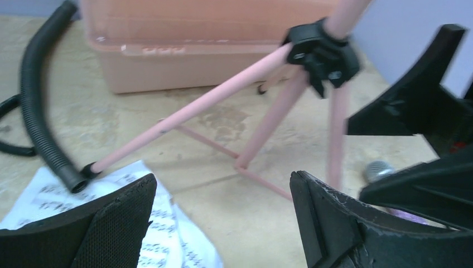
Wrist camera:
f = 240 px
To have a horizontal scan of the image reach the black leg hub at <321, 47> only after the black ribbed hose at <34, 106>, should it begin at the right or left edge?
left
Which side of the black ribbed hose at <34, 106> would I tap, right or left as seen in the image, to move it closer to the black leg hub at <321, 47>?
left
With equal real widths, which would appear wider in the image: the black ribbed hose at <34, 106> or the black leg hub at <321, 47>?
the black leg hub
Which of the black leg hub at <321, 47> or the black ribbed hose at <34, 106> survives longer if the picture is cropped upward from its bottom?
the black leg hub
